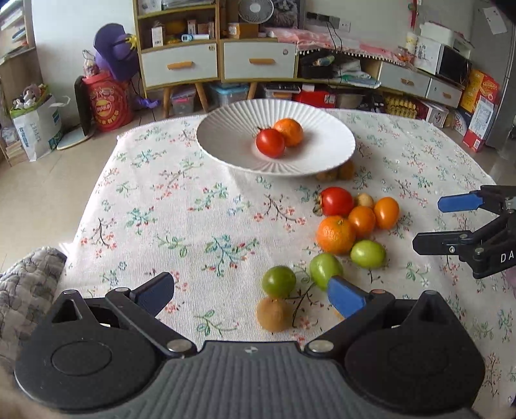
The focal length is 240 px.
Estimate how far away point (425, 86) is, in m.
1.117
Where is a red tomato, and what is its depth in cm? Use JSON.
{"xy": [269, 140], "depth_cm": 28.6}
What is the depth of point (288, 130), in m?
0.300
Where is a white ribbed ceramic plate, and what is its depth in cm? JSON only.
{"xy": [226, 134], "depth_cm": 31.8}
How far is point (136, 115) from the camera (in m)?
1.153
